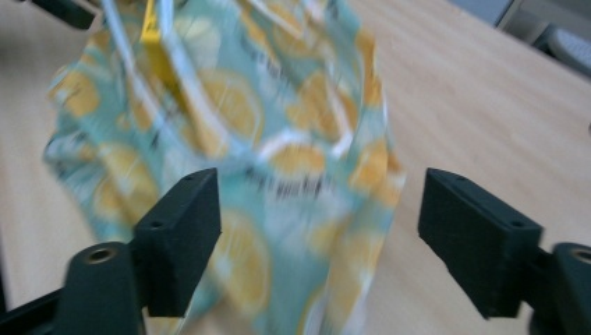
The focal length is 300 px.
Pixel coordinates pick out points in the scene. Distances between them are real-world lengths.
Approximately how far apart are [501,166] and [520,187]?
0.078 feet

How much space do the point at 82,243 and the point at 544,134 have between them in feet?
1.368

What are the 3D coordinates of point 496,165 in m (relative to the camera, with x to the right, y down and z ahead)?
(0.184, -0.002, 0.275)

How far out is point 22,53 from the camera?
11.74 inches

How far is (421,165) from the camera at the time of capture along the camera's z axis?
265mm

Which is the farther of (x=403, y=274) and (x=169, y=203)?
(x=403, y=274)

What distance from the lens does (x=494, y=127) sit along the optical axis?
30.7 cm

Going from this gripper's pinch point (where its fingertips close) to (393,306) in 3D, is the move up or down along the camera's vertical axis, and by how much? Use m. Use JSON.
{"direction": "down", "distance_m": 0.081}

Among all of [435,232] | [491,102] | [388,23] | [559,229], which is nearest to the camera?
[435,232]

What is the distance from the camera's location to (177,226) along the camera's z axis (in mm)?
69

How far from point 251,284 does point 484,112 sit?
0.298 m

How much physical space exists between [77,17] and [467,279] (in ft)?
1.055

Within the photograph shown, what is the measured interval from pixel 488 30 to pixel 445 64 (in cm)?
14.1

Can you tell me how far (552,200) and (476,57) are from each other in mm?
212

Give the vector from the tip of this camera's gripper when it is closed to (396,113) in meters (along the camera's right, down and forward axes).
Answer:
(0.093, -0.060, 0.191)

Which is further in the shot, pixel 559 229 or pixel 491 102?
pixel 491 102

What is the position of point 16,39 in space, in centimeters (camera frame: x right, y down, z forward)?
(-28.6, -13.0, 30.9)

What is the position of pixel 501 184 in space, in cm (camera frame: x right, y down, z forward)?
(17.9, 1.5, 26.2)

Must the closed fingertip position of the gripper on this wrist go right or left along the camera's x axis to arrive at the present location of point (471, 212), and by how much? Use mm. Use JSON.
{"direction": "right", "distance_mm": 36}

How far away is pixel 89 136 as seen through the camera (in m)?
0.211

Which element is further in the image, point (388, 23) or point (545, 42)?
point (545, 42)

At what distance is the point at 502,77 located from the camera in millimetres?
365

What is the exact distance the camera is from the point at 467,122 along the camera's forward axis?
30.7 centimetres

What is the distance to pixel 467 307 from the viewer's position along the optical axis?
0.195 metres

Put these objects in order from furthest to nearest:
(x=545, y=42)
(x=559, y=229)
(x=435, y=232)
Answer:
(x=545, y=42) → (x=559, y=229) → (x=435, y=232)

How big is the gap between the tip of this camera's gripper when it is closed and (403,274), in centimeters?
13.0

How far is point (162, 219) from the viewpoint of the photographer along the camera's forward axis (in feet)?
0.225
